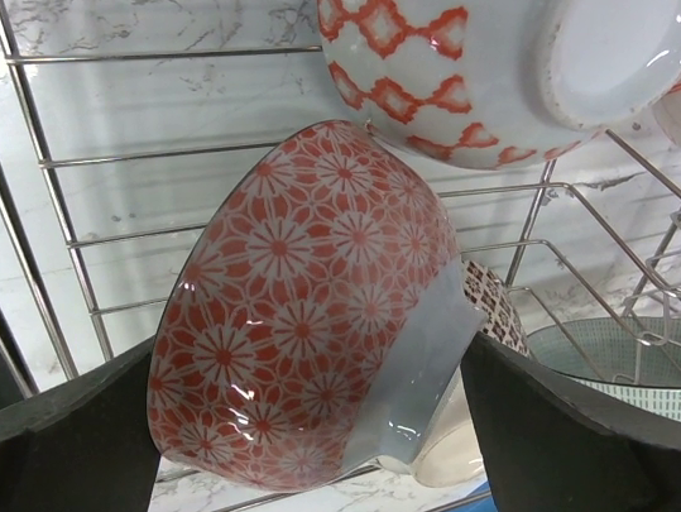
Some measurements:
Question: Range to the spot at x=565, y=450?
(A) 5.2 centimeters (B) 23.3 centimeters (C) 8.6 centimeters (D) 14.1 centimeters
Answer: C

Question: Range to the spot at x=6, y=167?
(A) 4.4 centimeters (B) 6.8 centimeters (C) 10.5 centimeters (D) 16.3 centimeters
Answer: D

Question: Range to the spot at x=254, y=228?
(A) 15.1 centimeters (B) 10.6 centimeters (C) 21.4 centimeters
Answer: B

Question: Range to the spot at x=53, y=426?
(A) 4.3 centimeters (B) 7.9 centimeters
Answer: B

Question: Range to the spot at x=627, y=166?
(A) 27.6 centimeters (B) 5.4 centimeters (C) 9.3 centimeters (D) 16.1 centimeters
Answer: A

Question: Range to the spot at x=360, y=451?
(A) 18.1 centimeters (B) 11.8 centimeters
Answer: B

